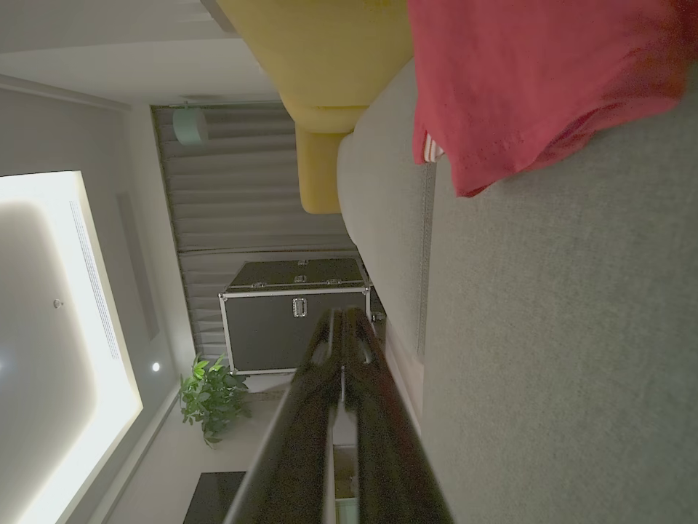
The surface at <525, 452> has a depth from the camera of 0.19 meters.
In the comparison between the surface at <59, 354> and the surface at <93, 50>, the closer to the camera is the surface at <93, 50>.
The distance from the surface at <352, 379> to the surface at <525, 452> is 0.18 meters.
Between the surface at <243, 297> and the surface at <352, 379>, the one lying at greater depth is the surface at <243, 297>.
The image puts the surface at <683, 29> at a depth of 0.10 meters.
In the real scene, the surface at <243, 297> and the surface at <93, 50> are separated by 1.69 meters, point to point.
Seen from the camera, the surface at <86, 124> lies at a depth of 2.85 meters.
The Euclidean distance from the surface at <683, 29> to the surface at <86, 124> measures 3.66 meters.
